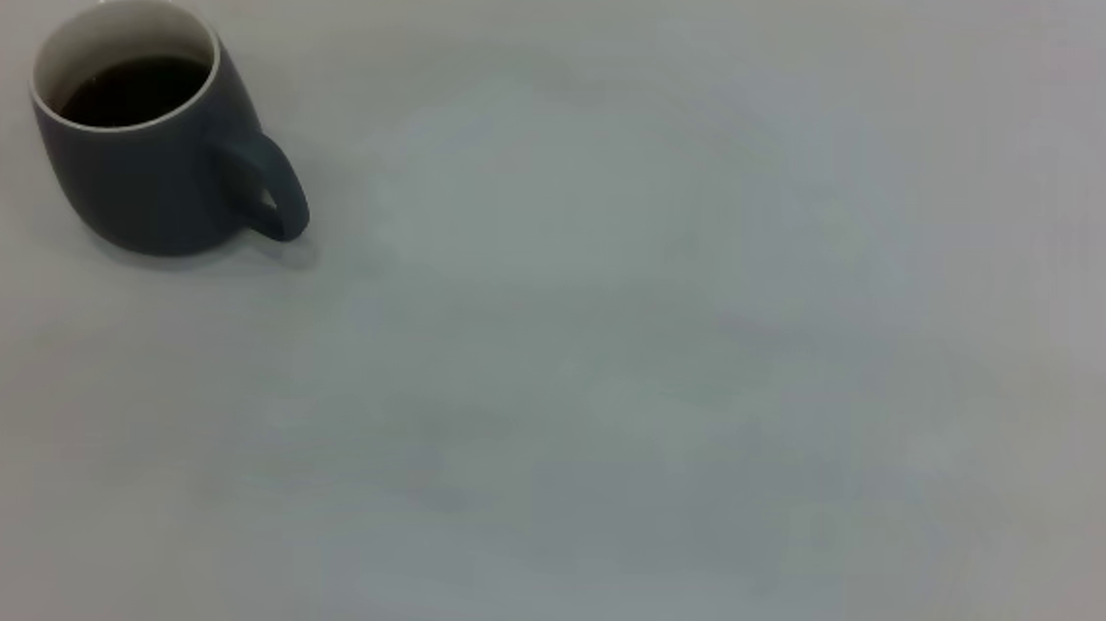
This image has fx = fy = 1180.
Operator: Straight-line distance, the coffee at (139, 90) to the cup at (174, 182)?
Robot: In the real scene, the coffee at (139, 90) and the cup at (174, 182) are separated by 6.6cm, point to point.
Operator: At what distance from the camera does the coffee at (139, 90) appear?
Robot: Along the camera's viewing axis, the coffee at (139, 90) is 57.2cm out.
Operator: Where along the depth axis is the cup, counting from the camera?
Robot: The cup sits 53.7cm from the camera.
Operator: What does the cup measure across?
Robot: A grasp on the cup requires a jaw opening of about 9.6cm.
